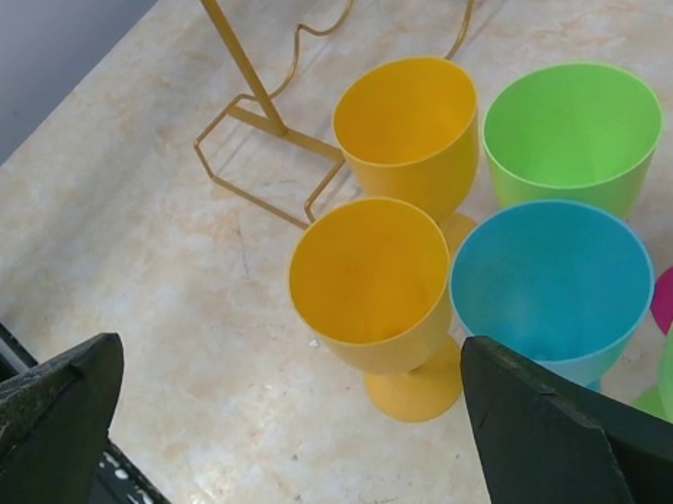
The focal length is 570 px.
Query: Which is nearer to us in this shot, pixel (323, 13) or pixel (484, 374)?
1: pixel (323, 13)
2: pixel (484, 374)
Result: 2
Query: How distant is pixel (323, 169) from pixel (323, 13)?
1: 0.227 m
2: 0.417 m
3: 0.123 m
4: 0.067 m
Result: 1
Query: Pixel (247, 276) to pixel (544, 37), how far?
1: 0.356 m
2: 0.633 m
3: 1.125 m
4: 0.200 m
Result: 1
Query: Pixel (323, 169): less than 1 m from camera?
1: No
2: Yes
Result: 2
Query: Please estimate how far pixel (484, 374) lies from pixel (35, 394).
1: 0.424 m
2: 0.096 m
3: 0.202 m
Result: 2
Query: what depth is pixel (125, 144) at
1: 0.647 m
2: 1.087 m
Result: 1
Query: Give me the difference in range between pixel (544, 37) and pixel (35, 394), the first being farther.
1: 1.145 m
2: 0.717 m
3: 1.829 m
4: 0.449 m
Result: 4
